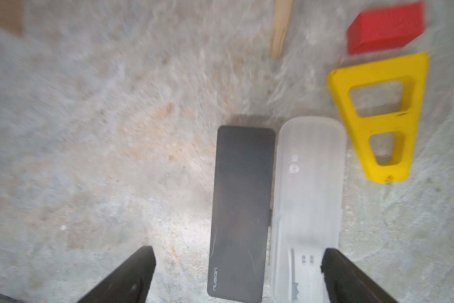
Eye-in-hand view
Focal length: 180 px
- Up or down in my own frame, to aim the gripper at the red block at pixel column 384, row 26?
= up
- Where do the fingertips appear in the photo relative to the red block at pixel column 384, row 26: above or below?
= below
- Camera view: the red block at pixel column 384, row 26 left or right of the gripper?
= right
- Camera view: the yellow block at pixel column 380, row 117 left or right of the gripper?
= right
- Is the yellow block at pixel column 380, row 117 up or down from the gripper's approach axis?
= up
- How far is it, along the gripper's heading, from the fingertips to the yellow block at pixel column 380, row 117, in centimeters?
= 13.0
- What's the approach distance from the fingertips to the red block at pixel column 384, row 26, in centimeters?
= 15.6
